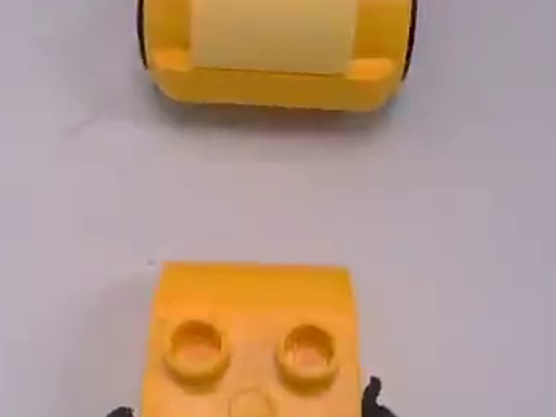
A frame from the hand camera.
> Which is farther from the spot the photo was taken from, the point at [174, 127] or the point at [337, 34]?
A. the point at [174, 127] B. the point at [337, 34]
A. the point at [174, 127]
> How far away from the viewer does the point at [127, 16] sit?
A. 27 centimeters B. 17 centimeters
B. 17 centimeters
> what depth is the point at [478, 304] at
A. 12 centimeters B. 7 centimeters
A. 12 centimeters
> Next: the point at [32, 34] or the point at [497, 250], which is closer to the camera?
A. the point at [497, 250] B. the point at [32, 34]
A. the point at [497, 250]
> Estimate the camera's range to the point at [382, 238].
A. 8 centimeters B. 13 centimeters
B. 13 centimeters
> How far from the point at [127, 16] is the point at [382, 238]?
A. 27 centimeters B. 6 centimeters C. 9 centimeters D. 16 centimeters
C. 9 centimeters
